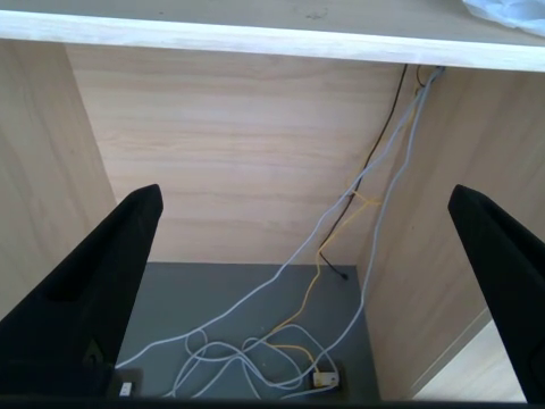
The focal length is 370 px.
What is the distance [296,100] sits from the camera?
84.3 cm

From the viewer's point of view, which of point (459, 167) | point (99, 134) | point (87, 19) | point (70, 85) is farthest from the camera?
point (99, 134)

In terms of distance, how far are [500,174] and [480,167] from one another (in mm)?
51

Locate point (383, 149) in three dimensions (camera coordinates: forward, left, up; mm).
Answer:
(924, -276, 134)

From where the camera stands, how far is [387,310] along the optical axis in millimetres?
980

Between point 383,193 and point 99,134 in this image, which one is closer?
point 99,134

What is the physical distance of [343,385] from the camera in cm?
102.8

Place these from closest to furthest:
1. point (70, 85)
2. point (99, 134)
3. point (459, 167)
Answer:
point (459, 167) < point (70, 85) < point (99, 134)

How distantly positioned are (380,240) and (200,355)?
600mm

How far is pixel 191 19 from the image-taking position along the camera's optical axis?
248 mm

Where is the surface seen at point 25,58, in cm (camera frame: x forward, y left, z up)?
(62.8, 39.9, 23.6)

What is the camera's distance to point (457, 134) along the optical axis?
0.696 metres

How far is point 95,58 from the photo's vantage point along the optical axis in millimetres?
764

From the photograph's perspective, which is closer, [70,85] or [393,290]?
[70,85]

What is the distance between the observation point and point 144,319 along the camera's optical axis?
112.8 centimetres

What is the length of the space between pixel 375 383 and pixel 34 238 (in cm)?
90.6

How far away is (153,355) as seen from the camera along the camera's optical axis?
3.492ft

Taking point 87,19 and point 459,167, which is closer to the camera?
point 87,19

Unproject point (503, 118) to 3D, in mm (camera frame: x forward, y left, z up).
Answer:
(574, -359, 132)

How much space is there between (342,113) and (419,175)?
22.3 centimetres

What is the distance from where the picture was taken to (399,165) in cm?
92.5

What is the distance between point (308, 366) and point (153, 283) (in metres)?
0.537

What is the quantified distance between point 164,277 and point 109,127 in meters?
0.531
